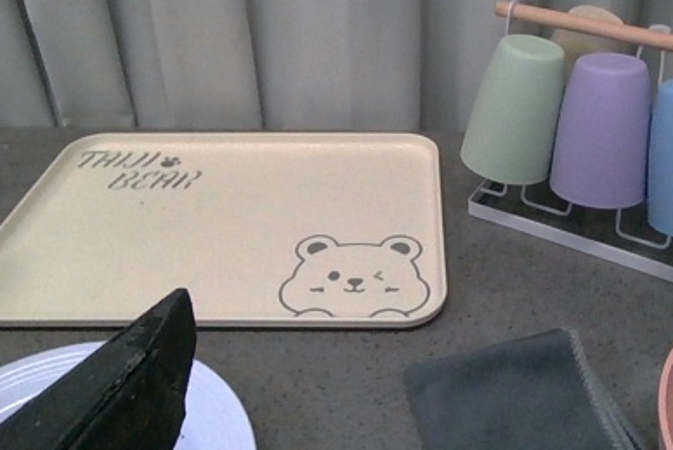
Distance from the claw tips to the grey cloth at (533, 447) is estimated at 35.3 cm.
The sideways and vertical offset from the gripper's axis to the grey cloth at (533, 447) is 6.6 cm right and 28.9 cm down.
